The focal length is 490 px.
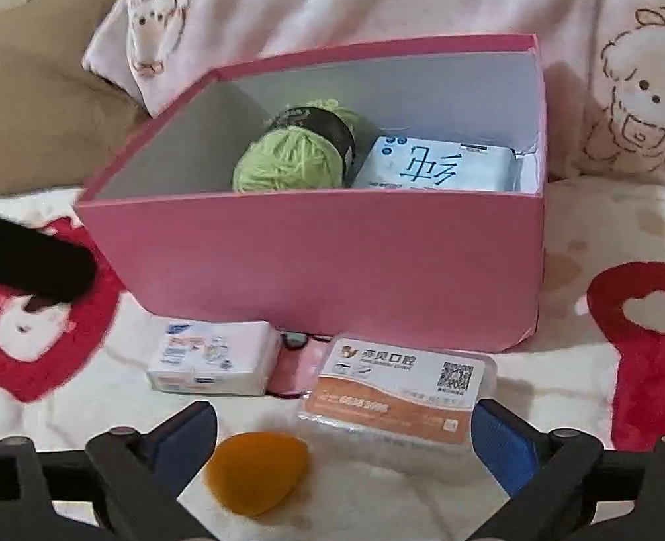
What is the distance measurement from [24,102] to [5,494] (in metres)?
0.672

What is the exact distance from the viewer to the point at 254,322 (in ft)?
0.958

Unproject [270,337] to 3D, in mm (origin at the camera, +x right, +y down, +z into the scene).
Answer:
(-36, 39, 284)

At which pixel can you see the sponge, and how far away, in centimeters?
(257, 471), 20.8 centimeters

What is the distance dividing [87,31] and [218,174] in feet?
0.954

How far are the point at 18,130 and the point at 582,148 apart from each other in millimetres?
676

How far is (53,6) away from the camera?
53.6 cm

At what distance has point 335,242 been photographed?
234mm

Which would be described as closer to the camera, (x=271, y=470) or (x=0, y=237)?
(x=0, y=237)

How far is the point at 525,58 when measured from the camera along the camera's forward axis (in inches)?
12.45

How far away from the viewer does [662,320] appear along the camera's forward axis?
0.767 ft

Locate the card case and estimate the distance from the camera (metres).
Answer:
[402,392], 0.220 metres

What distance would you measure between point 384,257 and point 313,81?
0.221 m

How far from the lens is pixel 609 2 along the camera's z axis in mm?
286

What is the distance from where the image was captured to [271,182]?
33.1 centimetres

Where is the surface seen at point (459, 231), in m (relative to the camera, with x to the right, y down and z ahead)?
(0.054, -0.017, 0.205)

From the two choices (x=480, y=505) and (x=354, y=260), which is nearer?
(x=480, y=505)

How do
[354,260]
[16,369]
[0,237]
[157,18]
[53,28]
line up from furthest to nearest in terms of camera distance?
[53,28], [157,18], [16,369], [354,260], [0,237]

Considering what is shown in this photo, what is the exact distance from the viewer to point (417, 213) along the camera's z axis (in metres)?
0.205
